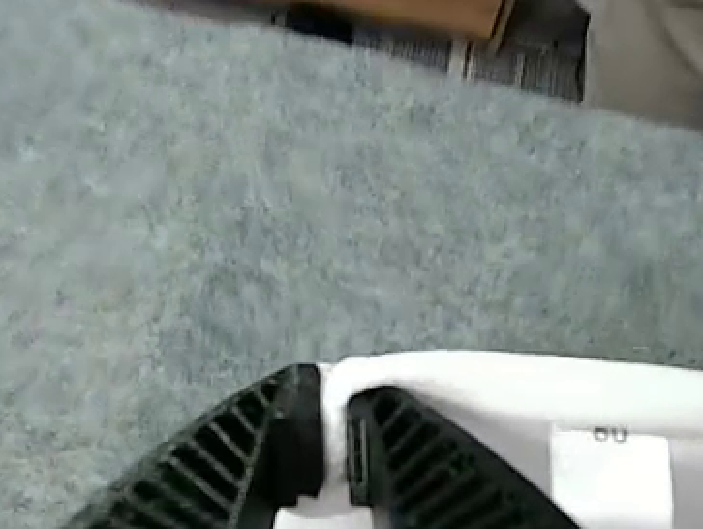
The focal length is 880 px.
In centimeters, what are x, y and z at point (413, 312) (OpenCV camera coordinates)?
(2.2, 1.7, 30.7)

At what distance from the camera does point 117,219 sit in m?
0.32

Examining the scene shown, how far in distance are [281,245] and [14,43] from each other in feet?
0.46

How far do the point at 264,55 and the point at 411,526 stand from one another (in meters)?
0.28

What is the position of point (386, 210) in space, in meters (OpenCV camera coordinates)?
(0.013, -0.020, 0.323)

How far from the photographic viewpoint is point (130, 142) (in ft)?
1.10

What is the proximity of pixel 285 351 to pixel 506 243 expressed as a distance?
8.8 cm

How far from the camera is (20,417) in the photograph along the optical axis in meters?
0.29

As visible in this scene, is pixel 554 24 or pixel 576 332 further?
pixel 554 24

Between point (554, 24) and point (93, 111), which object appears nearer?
point (93, 111)

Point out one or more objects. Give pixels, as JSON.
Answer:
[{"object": "small white label", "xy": [612, 485]}]

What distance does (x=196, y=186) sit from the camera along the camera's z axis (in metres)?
0.33

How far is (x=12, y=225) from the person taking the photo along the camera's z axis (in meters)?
0.32

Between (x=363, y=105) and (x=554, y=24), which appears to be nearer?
(x=363, y=105)

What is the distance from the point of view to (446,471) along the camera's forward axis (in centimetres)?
10.5

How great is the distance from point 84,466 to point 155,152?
0.386 ft

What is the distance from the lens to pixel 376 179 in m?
0.33

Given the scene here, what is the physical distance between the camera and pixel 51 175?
0.33 metres
